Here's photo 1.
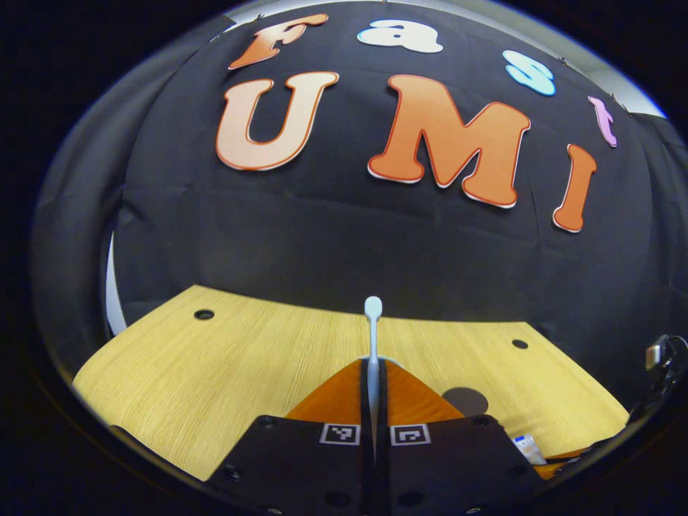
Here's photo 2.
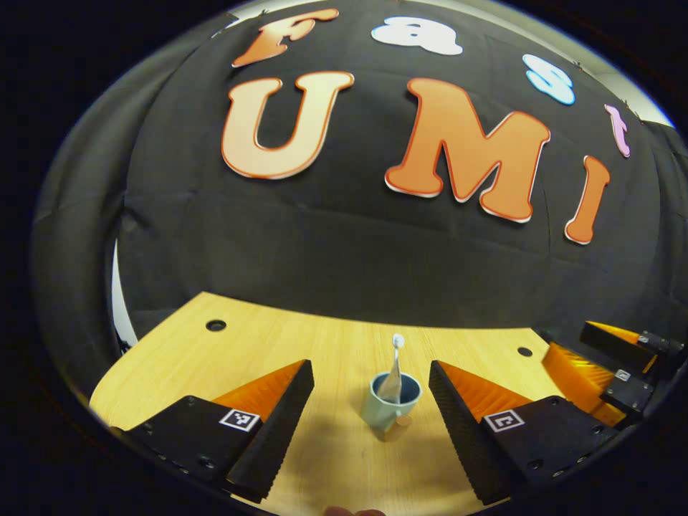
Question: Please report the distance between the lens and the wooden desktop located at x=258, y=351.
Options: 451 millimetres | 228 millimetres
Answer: 451 millimetres

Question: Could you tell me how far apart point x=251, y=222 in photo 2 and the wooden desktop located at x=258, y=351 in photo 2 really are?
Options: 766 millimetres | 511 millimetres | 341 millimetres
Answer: 341 millimetres

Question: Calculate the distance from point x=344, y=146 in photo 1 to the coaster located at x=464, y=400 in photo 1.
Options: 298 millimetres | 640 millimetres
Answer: 640 millimetres

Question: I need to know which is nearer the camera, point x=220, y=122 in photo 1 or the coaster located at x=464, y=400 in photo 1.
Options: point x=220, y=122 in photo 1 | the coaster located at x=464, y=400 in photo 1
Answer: the coaster located at x=464, y=400 in photo 1

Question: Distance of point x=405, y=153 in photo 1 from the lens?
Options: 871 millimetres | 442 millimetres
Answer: 442 millimetres

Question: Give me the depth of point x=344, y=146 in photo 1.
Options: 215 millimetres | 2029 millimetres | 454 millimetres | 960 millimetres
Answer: 454 millimetres

